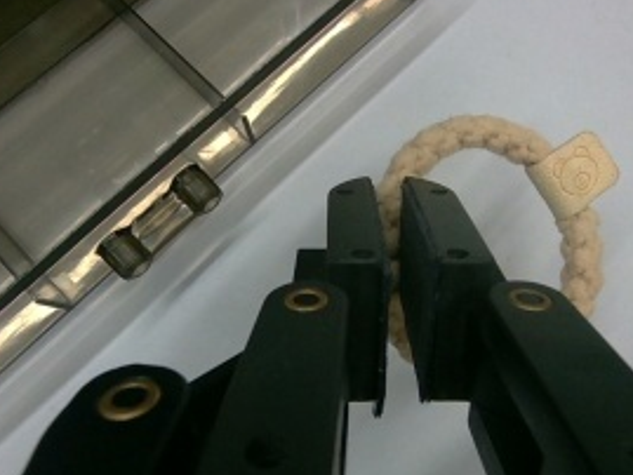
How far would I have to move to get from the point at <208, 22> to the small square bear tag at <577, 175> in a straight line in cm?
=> ~13.1 centimeters
